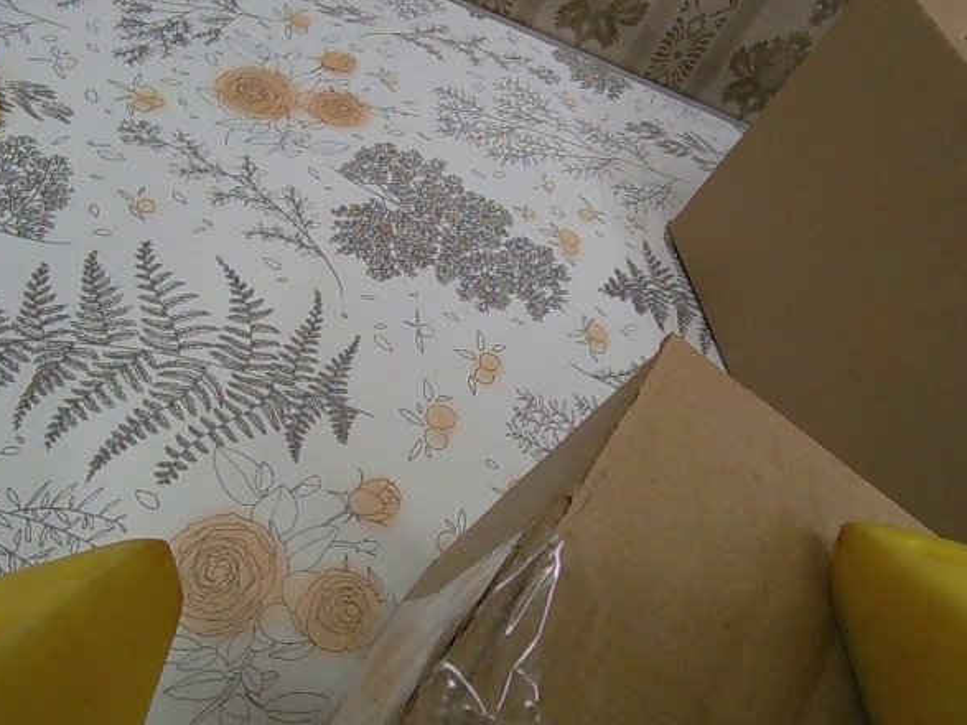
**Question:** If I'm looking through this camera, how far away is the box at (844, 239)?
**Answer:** Roughly 0.266 metres from the viewpoint.

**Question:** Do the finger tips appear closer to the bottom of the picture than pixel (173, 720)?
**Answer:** No.

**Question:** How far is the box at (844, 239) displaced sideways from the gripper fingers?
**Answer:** From here, 0.148 metres to the right.

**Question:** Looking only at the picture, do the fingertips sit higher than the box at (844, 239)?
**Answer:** No.

